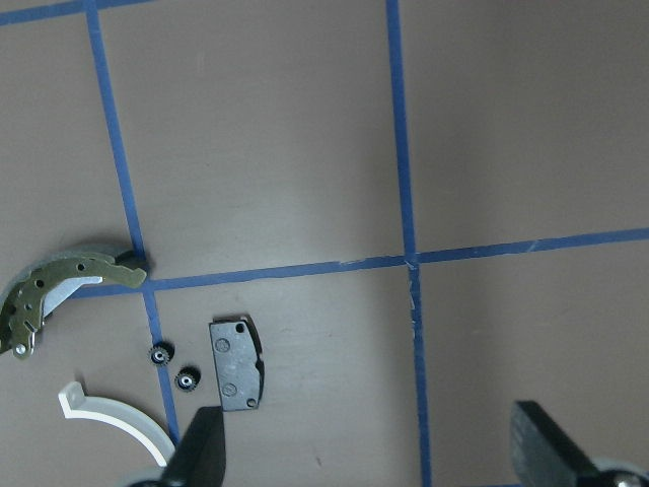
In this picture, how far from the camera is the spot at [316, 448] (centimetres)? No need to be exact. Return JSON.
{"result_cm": 46}
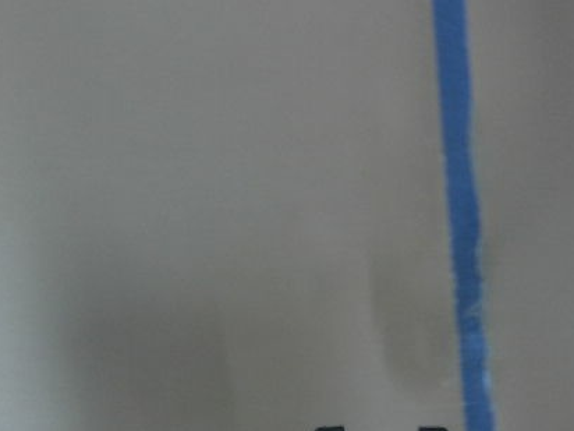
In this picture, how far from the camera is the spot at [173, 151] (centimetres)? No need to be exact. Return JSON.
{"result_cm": 20}
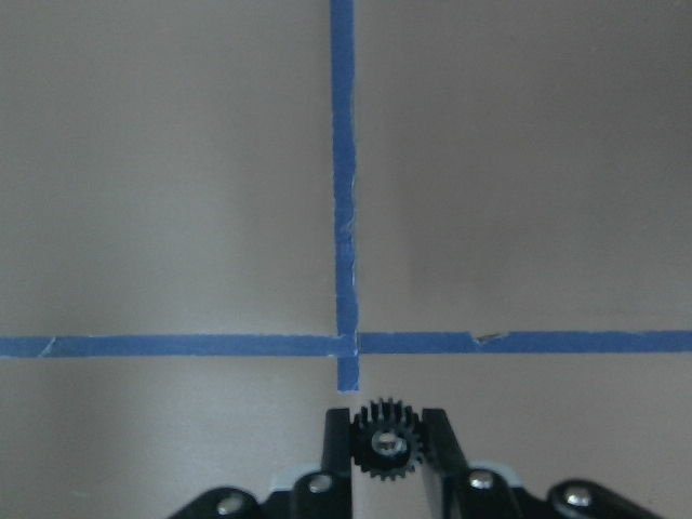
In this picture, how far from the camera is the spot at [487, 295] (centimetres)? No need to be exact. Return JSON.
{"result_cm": 22}
